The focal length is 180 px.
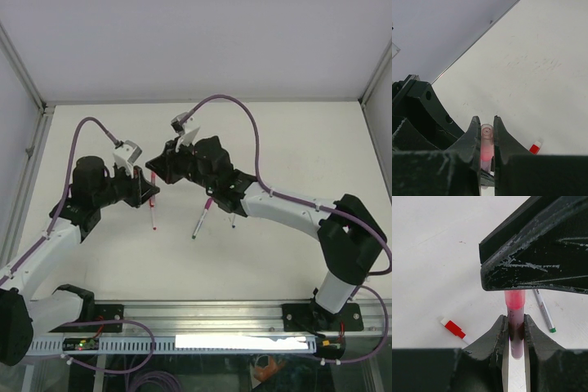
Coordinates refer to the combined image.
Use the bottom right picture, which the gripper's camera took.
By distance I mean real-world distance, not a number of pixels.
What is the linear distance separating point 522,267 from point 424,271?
0.260 m

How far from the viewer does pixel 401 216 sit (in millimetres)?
334

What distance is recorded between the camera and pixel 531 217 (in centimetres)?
7.5

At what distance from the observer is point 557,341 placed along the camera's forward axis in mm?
303

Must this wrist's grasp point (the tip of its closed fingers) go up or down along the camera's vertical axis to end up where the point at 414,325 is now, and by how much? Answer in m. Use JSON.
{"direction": "down", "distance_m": 0.027}

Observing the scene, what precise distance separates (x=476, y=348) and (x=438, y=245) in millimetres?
284

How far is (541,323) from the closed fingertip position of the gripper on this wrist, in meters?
0.180

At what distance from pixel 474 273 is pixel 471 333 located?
0.342 ft

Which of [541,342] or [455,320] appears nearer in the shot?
[541,342]

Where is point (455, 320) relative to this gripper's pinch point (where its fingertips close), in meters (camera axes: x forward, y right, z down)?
(0.144, -0.076, 0.023)

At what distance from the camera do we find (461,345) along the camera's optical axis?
0.922ft

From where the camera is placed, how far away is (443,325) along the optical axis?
0.942 feet

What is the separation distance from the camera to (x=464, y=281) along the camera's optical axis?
314 millimetres

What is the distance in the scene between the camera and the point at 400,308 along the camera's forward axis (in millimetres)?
287

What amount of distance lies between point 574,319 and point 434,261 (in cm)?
27.5

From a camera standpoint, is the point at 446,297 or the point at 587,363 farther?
the point at 446,297

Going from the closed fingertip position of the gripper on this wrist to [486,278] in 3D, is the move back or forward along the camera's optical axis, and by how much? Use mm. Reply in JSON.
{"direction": "back", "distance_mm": 63}

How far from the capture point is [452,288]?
1.007ft

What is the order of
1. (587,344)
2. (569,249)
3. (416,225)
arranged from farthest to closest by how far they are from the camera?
(416,225) → (587,344) → (569,249)

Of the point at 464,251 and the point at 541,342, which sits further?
the point at 464,251

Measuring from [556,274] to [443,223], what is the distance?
0.308m

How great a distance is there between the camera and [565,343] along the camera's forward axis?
30.4 cm

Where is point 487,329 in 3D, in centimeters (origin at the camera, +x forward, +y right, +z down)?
(29.5, -0.3, 5.8)

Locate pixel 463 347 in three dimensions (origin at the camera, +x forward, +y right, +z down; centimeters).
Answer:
(28.1, -4.0, 8.2)

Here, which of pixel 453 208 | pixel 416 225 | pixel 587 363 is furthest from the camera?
pixel 453 208

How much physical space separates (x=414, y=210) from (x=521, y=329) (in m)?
0.320

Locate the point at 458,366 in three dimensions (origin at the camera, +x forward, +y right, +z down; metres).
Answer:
(0.035, -0.006, 0.014)
